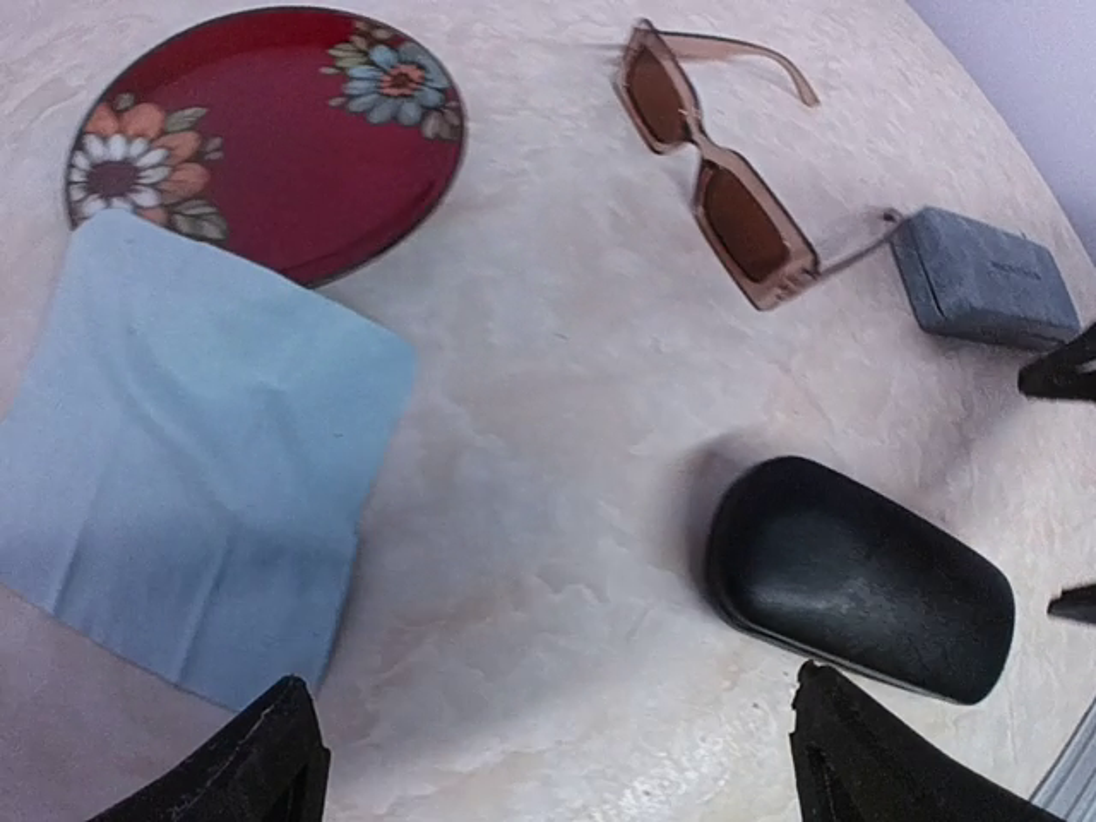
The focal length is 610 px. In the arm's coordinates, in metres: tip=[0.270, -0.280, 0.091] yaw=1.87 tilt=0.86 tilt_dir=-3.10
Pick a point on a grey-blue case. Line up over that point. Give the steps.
Grey-blue case: pixel (983, 283)
Where the gripper would land: (479, 679)
Error right in the picture ≈ 0.253 m
Error up in the picture ≈ 0.165 m
Picture right, in the arm's axes = (cos(yaw), sin(yaw)) = (cos(1.87), sin(1.87)) = (-0.295, 0.956)
Picture up, in the arm's axes = (-sin(yaw), cos(yaw)) = (-0.956, -0.295)
Move = error right × picture right + error up × picture up = 0.253 × (-0.295, 0.956) + 0.165 × (-0.956, -0.295) = (-0.232, 0.193) m
Target = tip + move = (0.270, -0.280) + (-0.232, 0.193) = (0.038, -0.087) m
Distance to move = √((-0.232)² + 0.193²) = 0.302 m
Lined up already (within 0.02 m)? 0.302 ≥ 0.02, so no
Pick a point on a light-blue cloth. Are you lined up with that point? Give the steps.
Light-blue cloth: pixel (196, 432)
Where the gripper would land: (479, 679)
Error right in the picture ≈ -0.091 m
Error up in the picture ≈ 0.070 m
Picture right, in the arm's axes = (cos(yaw), sin(yaw)) = (cos(1.87), sin(1.87)) = (-0.295, 0.956)
Picture up, in the arm's axes = (-sin(yaw), cos(yaw)) = (-0.956, -0.295)
Move = error right × picture right + error up × picture up = -0.091 × (-0.295, 0.956) + 0.070 × (-0.956, -0.295) = (-0.040, -0.108) m
Target = tip + move = (0.270, -0.280) + (-0.040, -0.108) = (0.230, -0.388) m
Distance to move = √((-0.040)² + (-0.108)²) = 0.115 m
Lined up (within 0.02 m)? 0.115 ≥ 0.02, so no
